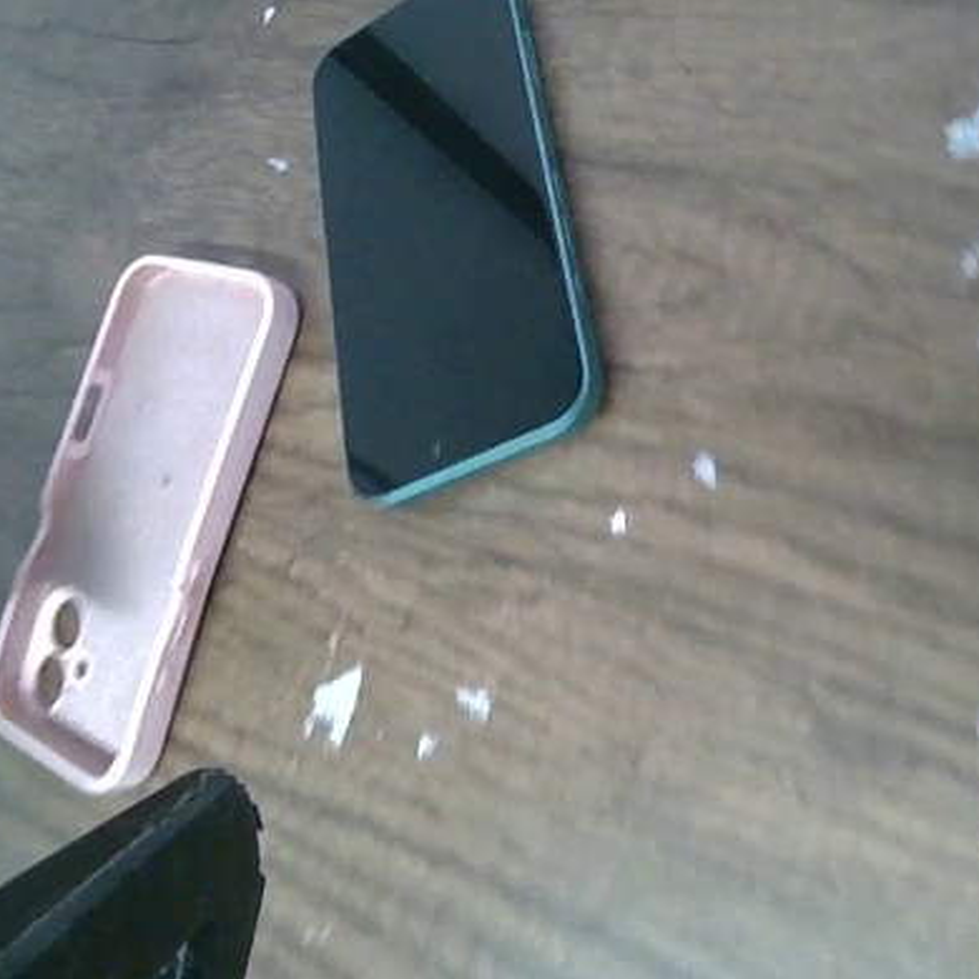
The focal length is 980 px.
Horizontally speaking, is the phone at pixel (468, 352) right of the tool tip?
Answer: no
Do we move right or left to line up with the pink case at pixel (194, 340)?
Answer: left
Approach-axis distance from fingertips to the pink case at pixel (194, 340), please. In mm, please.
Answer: 214 mm
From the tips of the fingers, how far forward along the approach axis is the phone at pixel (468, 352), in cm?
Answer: 15.2 cm
